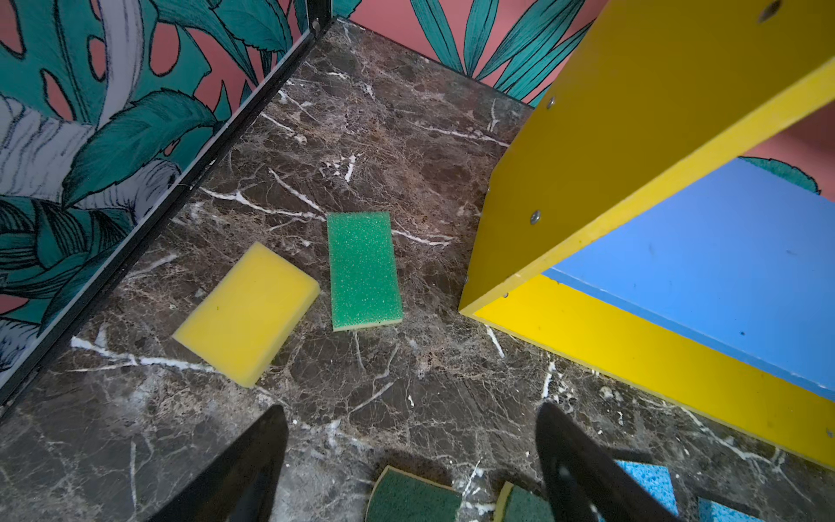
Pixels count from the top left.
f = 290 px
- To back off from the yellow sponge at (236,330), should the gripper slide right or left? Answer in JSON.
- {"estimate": "right"}
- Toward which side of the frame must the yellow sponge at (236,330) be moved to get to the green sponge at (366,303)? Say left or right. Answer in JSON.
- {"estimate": "right"}
